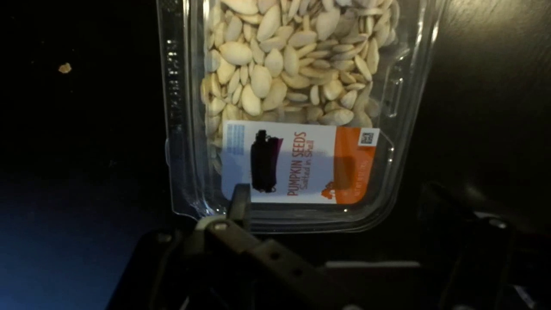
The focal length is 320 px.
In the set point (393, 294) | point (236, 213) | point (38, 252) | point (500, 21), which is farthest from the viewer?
point (38, 252)

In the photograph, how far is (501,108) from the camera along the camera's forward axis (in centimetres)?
27.2

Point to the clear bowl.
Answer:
[398, 108]

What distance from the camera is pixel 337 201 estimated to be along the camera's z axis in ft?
0.680

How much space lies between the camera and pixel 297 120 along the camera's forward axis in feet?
0.693

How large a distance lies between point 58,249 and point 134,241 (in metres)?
0.066

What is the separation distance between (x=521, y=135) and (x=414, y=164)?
0.100m

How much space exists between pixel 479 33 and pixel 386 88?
94mm

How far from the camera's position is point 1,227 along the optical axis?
268mm

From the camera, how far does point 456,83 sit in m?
0.256

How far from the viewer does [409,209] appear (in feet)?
1.023

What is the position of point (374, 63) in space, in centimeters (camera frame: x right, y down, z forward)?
(6.2, -6.0, 20.3)

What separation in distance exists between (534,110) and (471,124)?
5.7cm

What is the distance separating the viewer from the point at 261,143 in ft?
0.603

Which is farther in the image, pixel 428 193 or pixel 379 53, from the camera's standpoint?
pixel 379 53

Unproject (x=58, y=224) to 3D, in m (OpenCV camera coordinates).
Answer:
(-0.190, 0.059, 0.273)

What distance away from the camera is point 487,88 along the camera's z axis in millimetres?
262

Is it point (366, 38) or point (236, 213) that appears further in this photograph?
point (366, 38)
